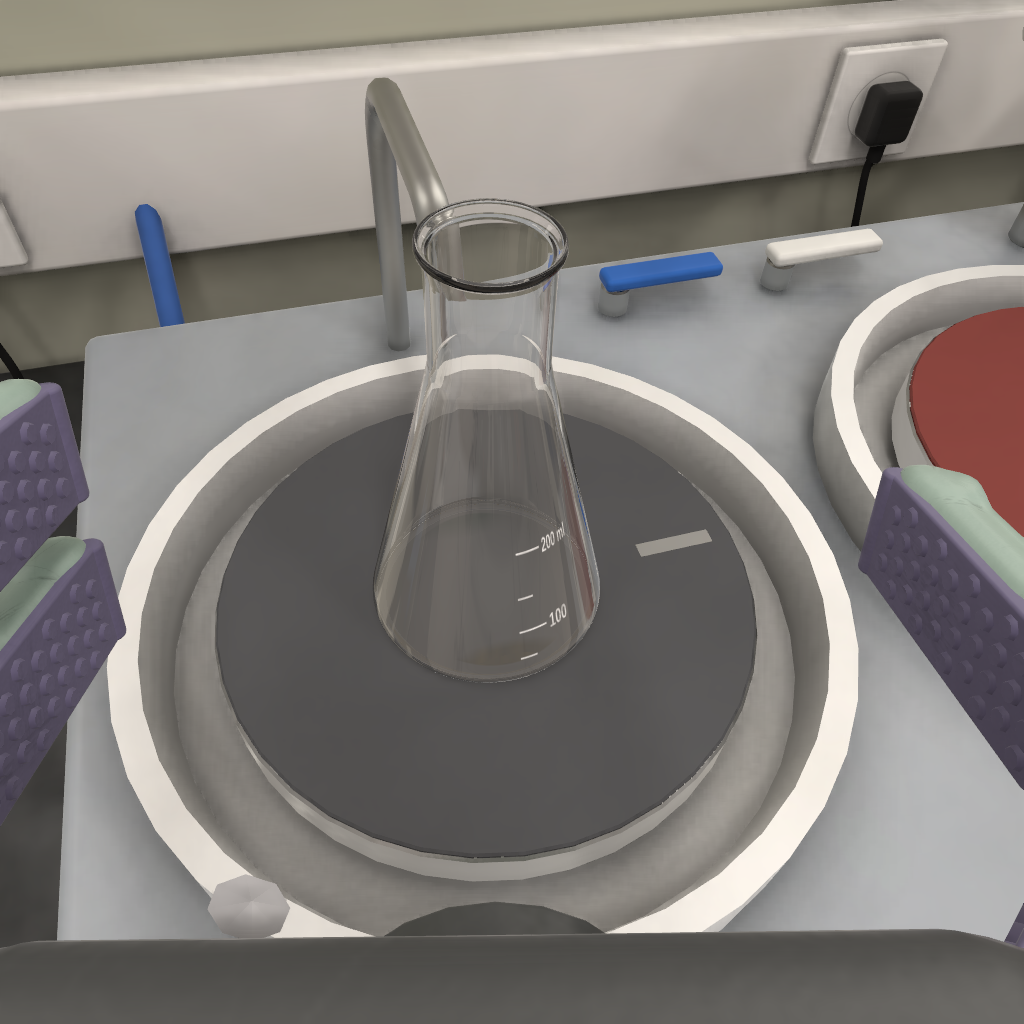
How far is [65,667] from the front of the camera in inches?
4.78

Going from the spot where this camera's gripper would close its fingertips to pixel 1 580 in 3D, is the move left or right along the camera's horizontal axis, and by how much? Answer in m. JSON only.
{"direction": "left", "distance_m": 0.060}

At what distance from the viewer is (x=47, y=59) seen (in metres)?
0.505

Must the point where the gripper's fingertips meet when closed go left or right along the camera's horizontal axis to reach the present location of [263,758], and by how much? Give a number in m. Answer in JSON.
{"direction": "left", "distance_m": 0.076}

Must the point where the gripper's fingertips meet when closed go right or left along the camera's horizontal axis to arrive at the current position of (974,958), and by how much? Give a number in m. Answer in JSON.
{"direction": "right", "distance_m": 0.016}

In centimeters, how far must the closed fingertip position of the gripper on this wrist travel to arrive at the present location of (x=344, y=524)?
20.9

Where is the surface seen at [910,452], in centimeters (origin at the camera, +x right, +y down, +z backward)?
(17.9, -2.7, -38.1)

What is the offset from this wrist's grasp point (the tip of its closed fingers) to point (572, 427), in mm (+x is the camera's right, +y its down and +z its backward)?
(30, -38, -238)

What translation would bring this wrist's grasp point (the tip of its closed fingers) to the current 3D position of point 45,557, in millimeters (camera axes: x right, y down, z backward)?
(-65, 6, 8)

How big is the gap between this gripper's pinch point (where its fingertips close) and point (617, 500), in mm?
216

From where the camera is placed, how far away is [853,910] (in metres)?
0.272

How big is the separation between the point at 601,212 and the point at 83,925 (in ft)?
1.991

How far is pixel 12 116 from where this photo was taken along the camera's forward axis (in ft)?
1.595

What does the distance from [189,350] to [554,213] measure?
1.157ft

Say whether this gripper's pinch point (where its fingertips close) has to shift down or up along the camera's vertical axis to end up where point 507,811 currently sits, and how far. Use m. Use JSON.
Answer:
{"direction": "down", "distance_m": 0.092}

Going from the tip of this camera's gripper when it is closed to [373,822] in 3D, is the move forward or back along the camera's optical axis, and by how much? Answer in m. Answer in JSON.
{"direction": "forward", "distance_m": 0.125}

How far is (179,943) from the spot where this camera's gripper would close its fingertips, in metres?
0.111

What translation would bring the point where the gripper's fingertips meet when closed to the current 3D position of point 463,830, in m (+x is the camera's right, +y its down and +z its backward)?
(-0.011, 0.096, -0.124)

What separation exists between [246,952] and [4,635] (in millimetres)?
107

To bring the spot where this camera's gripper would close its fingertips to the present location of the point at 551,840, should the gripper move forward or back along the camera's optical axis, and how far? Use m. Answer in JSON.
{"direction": "forward", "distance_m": 0.123}
